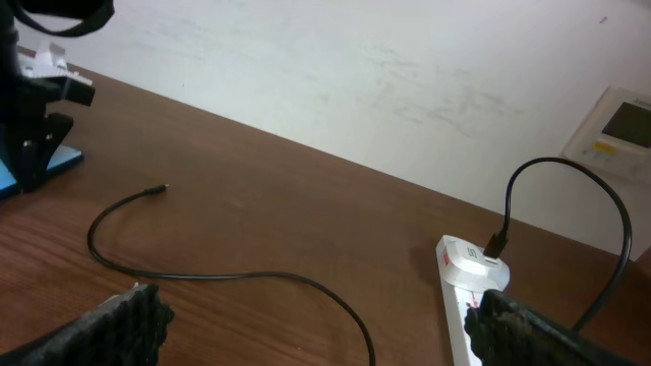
Prompt: Can you measure the spot at (x=233, y=346) to the spot at (x=371, y=325)? Measure in centimetres.
Response: About 12.9 cm

Prompt: Who's closer to the camera, the spot at (x=233, y=346) or the spot at (x=590, y=88)?
Response: The spot at (x=233, y=346)

Prompt: I'd like the distance from the camera to the spot at (x=446, y=223). Measure in centimetres.
Response: About 53.2 cm

Prompt: If I'm looking through this camera, how far away is the spot at (x=601, y=314)? Measure in centimetres.
Response: About 43.8 cm

Prompt: Is the spot at (x=371, y=325) or the spot at (x=295, y=171) the nearer one?
Response: The spot at (x=371, y=325)

